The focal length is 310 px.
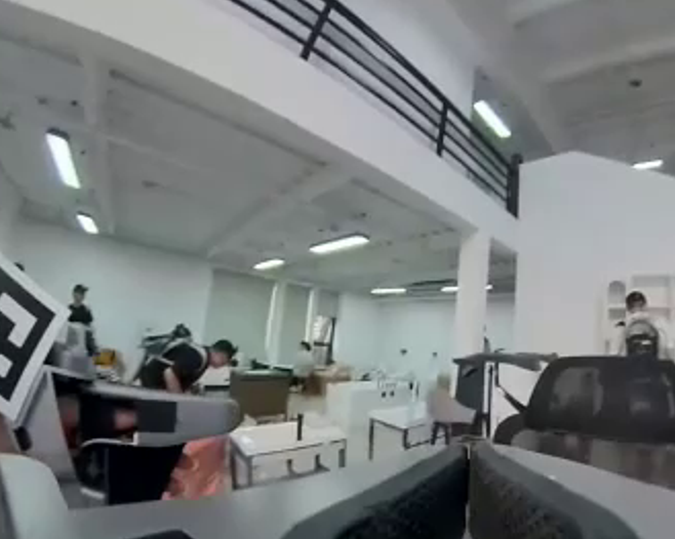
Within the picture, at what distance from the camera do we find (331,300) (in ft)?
24.102

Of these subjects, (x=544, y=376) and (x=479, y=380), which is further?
(x=479, y=380)

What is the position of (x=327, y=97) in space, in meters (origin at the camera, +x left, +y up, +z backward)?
(0.135, 1.180, -2.122)

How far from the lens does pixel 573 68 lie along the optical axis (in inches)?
156.76

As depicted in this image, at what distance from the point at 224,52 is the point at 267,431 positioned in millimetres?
2342

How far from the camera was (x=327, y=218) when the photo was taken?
424.2 centimetres

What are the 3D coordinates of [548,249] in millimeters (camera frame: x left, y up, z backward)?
(-2461, 290, -3115)

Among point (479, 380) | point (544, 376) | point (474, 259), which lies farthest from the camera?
point (474, 259)

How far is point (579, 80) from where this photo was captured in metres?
4.120

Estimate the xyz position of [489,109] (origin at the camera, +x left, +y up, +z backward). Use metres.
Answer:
(-2.613, 3.137, -5.087)

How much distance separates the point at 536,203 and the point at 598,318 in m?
1.751

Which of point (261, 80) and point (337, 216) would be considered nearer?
point (261, 80)

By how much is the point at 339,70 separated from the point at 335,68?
0.047 metres

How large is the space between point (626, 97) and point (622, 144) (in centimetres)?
139.2

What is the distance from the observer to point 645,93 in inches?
135.14

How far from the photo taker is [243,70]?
1.829 metres

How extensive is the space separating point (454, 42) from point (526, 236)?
290.6 centimetres

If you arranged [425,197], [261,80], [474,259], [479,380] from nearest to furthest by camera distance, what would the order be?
[261,80] → [479,380] → [425,197] → [474,259]

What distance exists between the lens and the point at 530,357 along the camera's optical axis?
2.093m

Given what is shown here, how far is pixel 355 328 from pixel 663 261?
6.371 m

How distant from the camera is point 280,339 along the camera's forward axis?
717.4cm

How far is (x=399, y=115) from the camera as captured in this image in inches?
112.86

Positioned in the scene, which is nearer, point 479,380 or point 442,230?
point 479,380
